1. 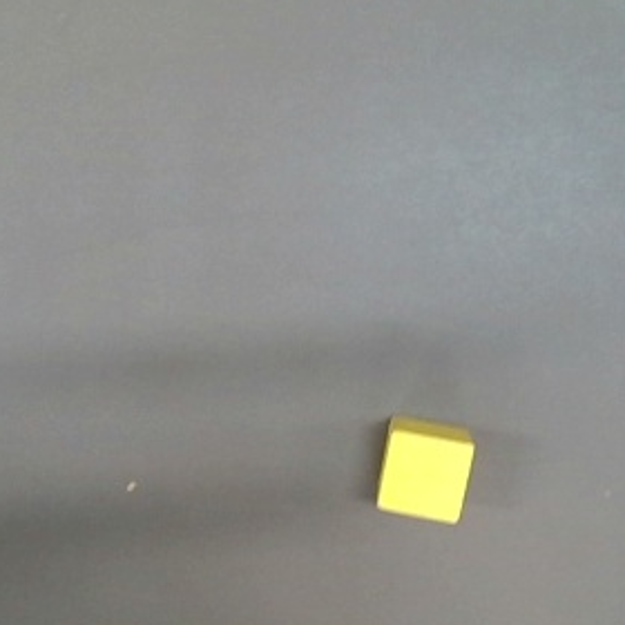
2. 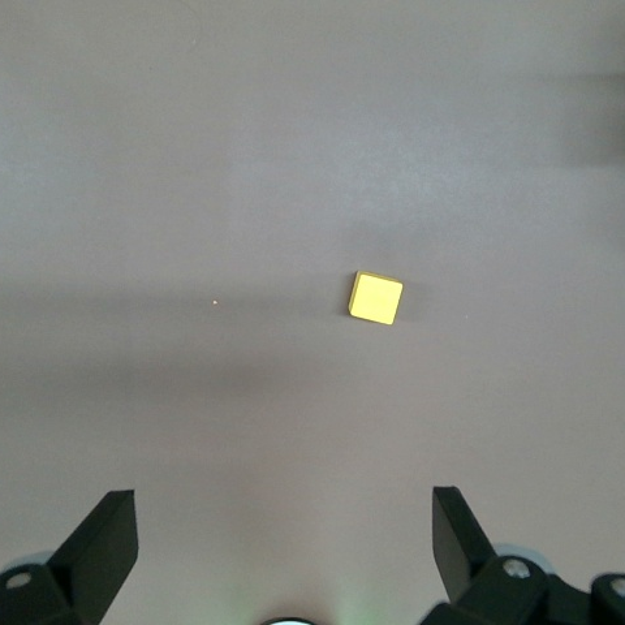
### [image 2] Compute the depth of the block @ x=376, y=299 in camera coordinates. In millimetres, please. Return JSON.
{"estimate_mm": 581}

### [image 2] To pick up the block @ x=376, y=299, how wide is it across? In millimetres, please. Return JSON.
{"estimate_mm": 58}

